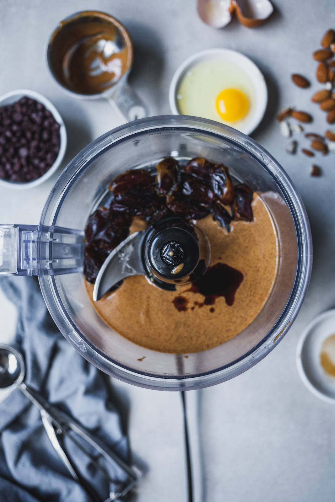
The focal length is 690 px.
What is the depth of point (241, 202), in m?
0.57
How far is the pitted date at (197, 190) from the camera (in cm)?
56.9
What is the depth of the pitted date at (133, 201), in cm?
57.1
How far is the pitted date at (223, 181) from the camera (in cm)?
56.6
